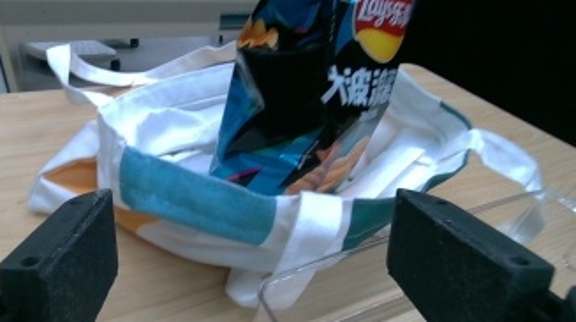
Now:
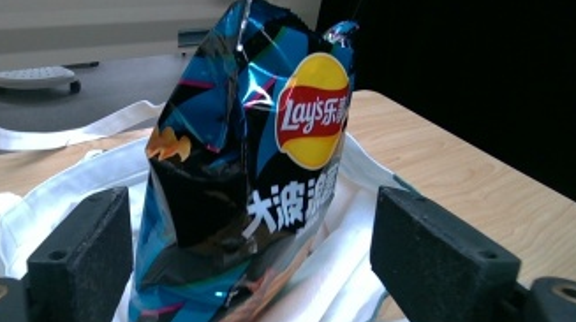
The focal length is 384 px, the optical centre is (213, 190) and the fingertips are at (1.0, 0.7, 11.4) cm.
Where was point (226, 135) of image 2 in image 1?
[315, 15]
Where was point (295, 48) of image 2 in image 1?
out of view
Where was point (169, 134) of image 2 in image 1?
[260, 26]
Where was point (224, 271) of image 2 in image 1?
[302, 134]
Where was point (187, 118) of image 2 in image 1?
[279, 9]
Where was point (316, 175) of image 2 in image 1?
[381, 67]
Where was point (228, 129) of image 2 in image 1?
[317, 9]
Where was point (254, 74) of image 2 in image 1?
out of view
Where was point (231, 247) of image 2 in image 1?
[311, 109]
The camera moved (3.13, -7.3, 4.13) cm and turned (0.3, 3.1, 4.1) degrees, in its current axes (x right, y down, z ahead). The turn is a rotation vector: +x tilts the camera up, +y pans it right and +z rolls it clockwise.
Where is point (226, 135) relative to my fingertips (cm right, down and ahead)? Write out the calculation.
Match in image 1: (315, 15)
Lens distortion: small
Corrected for the turn = (315, 15) rotated by (-0.3, -3.1, -4.1) degrees = (280, 13)
Disparity in y = 13 − 135 = -122 px
Pixels from centre = 13 − 190 = -177 px
Depth = (focal length × move down − pixels from centre × move ahead) ÷ disparity = (384 × (-7.3) − (-177) × 4.13) ÷ (-122) = (-2803.2 − (-731.01)) ÷ (-122) = -2072.19 ÷ (-122) = 17.0 cm
Right of the camera = (x − centre x) × depth ÷ focal length = (226 − 213) × 17.0 ÷ 384 = 0.6 cm
Down from the camera = (y − centre y) × depth ÷ focal length = (135 − 190) × 17.0 ÷ 384 = -2.4 cm
Offset = (right, down, depth) − fingertips = (0.6, -2.4, 17.0) − (1.0, 0.7, 11.4) = (-0.4, -3.1, 5.6) cm
Would the fingertips close on that exact spot? no
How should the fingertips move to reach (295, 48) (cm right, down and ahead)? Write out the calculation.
Match in image 1: out of view, so can't triangulate
Estimated depth ≈ 17.6 cm
Right of the camera = (x − centre x) × depth ÷ focal length = (295 − 213) × 17.6 ÷ 384 = 3.8 cm
Down from the camera = (y − centre y) × depth ÷ focal length = (48 − 190) × 17.6 ÷ 384 = -6.5 cm
Offset = (right, down, depth) − fingertips = (3.8, -6.5, 17.6) − (1.0, 0.7, 11.4) = (2.8, -7.2, 6.2) cm
Would the fingertips close on that exact spot? no
